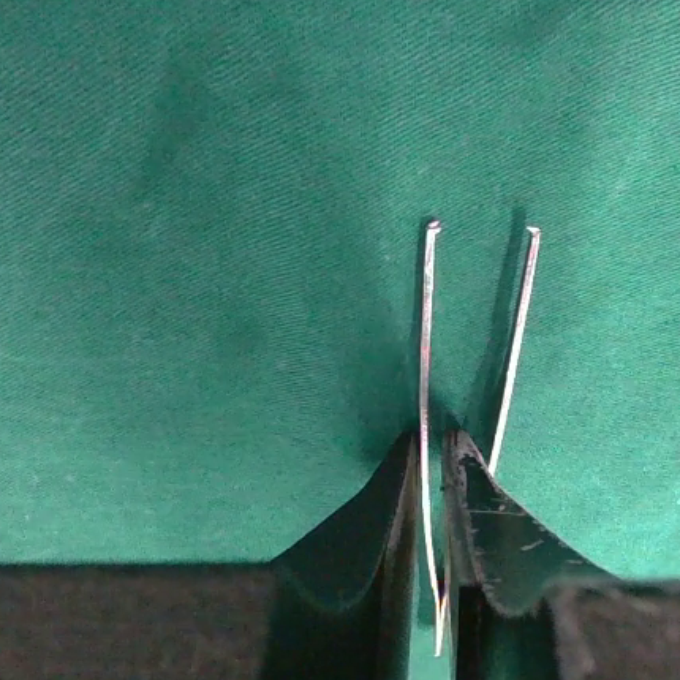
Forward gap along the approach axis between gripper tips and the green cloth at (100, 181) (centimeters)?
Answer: 0.6
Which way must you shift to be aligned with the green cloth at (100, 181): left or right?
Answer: left
